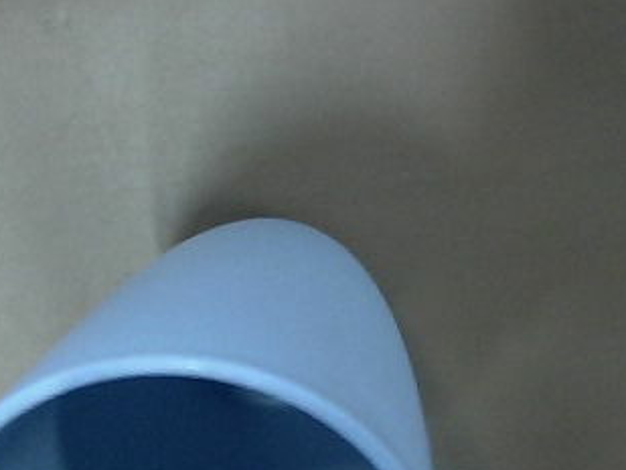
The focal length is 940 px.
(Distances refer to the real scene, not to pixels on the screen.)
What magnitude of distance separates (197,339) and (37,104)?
0.353 ft

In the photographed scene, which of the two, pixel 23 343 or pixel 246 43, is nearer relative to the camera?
pixel 246 43

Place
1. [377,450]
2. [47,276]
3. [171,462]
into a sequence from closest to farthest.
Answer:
[377,450] → [171,462] → [47,276]

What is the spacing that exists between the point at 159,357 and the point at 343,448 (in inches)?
3.98

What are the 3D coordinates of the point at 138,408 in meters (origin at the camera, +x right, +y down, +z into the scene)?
(-0.040, 0.039, 0.219)

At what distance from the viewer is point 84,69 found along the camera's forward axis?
225 millimetres

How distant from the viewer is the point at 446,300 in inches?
9.39

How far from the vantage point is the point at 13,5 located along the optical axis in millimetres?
221

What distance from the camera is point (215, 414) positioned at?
0.238m

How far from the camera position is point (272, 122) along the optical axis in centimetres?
22.7

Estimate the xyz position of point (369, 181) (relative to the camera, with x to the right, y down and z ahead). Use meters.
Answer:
(0.014, -0.013, 0.230)

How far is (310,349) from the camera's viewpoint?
0.154m

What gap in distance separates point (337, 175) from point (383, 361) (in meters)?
0.063

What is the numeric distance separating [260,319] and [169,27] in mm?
93

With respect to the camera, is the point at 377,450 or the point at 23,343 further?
the point at 23,343

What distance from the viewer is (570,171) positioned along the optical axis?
22.6 centimetres

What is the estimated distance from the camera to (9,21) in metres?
0.222

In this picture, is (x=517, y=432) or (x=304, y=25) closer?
(x=304, y=25)

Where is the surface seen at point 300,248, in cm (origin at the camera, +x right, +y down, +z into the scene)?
(-0.3, 0.3, 21.2)

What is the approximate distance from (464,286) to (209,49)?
8.6 cm

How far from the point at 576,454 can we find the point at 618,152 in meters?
0.083

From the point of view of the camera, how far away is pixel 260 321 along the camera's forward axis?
0.518 feet

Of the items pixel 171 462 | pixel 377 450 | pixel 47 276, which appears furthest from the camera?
pixel 47 276
